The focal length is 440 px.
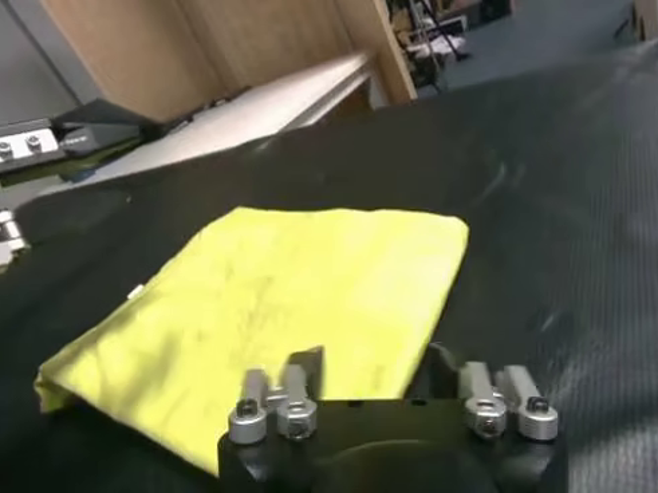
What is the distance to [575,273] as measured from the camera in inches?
9.13

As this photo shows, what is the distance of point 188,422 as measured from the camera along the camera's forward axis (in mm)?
266

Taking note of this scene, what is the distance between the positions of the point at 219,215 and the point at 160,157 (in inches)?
27.62

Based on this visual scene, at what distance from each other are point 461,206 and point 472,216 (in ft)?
0.059

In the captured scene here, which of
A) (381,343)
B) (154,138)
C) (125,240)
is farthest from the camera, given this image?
(154,138)

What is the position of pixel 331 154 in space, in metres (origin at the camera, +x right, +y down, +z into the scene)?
(0.004, -0.117, 0.569)

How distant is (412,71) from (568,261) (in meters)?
3.804

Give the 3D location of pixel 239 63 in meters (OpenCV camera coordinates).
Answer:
(-0.337, -0.690, 1.699)

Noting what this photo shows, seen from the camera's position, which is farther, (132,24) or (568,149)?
(132,24)

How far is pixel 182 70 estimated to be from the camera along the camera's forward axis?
213.6 centimetres

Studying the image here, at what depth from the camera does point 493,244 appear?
0.929 ft

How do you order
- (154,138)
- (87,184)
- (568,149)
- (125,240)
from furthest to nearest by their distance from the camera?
(154,138) → (87,184) → (125,240) → (568,149)

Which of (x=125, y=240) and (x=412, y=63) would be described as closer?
(x=125, y=240)

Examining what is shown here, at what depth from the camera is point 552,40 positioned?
319.4 cm

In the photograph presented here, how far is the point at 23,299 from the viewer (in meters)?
0.655

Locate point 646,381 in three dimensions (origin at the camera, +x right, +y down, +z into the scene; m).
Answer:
(0.129, 0.055, 0.169)

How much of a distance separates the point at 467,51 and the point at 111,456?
424.8 centimetres

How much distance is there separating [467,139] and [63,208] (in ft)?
3.599

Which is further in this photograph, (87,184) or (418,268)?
(87,184)

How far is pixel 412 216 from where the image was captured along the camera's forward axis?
32.6cm

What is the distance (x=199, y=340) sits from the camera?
0.972 ft

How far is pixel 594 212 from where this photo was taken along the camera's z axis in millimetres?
264

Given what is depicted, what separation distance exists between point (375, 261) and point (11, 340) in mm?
480
